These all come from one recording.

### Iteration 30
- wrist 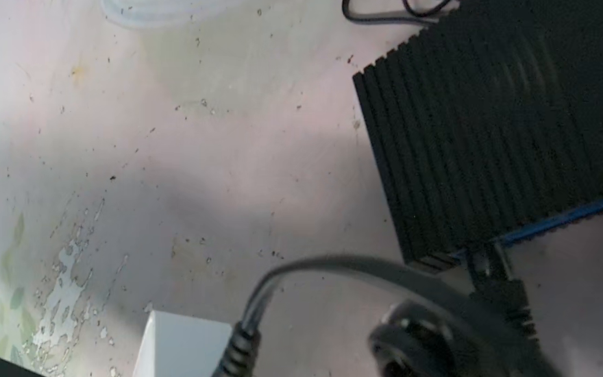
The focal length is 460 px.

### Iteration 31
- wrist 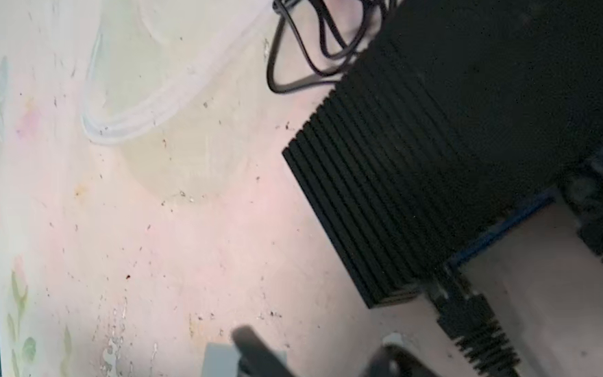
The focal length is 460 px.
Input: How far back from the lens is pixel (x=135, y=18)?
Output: Roughly 308mm
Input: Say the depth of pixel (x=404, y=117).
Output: Roughly 154mm
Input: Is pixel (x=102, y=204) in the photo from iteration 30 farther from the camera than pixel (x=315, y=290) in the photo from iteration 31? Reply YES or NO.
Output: YES
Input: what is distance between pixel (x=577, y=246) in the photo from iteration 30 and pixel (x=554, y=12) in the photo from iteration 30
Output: Roughly 61mm
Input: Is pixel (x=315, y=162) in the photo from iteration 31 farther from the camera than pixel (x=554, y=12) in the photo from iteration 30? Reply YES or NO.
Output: YES
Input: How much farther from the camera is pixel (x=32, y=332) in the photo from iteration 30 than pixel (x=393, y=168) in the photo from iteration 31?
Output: 170mm
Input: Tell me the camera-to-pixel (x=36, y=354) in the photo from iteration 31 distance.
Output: Roughly 443mm
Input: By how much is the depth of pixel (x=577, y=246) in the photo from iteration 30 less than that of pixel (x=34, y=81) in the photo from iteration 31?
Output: 275mm
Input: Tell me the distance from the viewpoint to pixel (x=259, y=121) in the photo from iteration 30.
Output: Roughly 235mm
